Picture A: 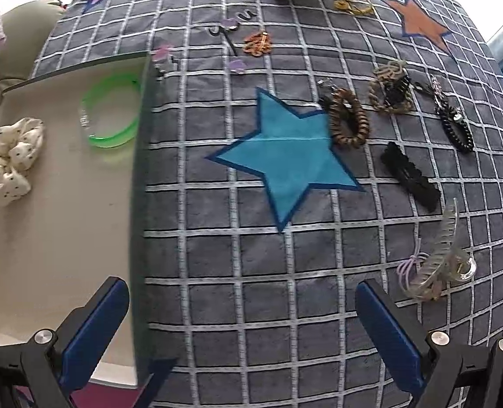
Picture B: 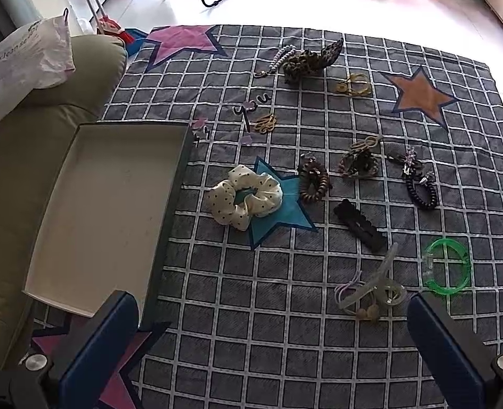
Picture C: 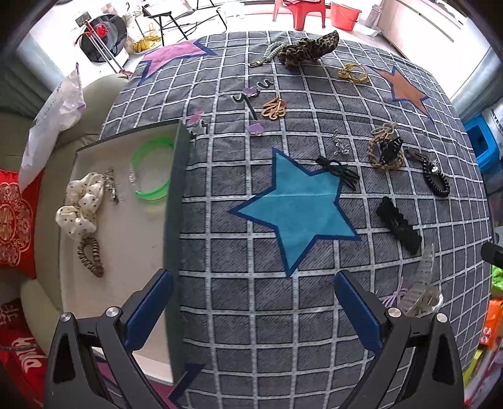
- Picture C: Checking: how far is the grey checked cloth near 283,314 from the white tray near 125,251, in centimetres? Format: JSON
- {"estimate_cm": 19.3}
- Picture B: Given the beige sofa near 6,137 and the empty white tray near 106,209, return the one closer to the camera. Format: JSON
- {"estimate": "empty white tray"}
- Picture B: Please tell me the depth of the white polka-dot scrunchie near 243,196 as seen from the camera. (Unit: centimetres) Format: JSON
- {"estimate_cm": 42.8}
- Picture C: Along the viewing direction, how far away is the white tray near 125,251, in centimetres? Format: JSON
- {"estimate_cm": 19.5}
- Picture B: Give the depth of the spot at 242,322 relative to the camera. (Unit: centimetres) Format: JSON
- {"estimate_cm": 37.3}
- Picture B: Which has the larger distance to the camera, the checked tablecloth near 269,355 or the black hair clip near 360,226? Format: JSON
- {"estimate": "black hair clip"}
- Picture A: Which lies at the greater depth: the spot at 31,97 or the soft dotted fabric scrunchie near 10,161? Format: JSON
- {"estimate": "spot at 31,97"}
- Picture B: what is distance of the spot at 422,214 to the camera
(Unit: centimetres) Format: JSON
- {"estimate_cm": 41.1}
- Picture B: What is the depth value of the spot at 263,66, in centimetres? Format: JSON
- {"estimate_cm": 55.3}
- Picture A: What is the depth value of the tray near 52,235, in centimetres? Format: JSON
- {"estimate_cm": 20.6}
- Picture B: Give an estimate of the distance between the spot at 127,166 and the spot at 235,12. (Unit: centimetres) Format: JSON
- {"estimate_cm": 147.1}
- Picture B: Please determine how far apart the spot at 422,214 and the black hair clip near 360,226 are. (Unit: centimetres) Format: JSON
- {"estimate_cm": 9.9}
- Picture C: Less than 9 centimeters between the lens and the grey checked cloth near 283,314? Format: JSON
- {"estimate": false}
